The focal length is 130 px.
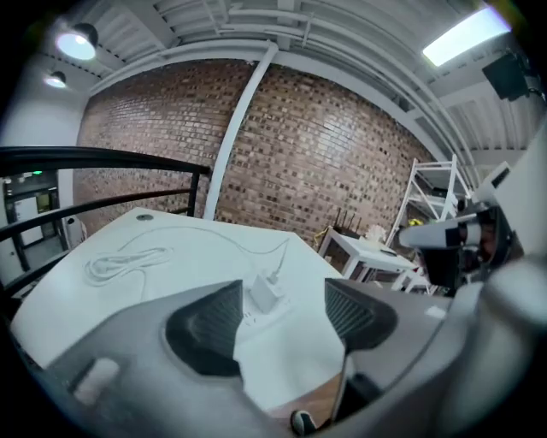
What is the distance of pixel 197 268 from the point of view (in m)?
0.256

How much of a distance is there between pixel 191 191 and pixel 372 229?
5.925ft

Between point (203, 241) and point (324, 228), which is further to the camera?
point (324, 228)

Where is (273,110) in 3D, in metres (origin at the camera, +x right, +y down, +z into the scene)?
(-0.050, -1.028, 1.037)

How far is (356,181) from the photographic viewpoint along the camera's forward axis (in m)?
1.212

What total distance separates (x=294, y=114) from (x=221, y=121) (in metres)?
0.724

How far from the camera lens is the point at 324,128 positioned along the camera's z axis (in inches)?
42.71

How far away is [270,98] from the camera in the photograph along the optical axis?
1.003 m

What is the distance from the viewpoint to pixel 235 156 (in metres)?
1.141

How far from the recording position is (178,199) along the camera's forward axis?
121.4cm

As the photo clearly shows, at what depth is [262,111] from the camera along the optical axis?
103.7cm

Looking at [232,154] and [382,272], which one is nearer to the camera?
[232,154]

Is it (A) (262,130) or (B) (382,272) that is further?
(B) (382,272)

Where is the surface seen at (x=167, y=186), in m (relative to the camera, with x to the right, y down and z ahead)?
(-1.244, -0.346, 1.166)

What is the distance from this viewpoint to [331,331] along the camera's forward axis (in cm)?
19.8

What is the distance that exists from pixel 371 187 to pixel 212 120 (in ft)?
6.031

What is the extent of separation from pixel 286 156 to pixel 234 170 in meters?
0.519

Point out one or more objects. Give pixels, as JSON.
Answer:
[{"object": "white charger", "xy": [264, 292]}]
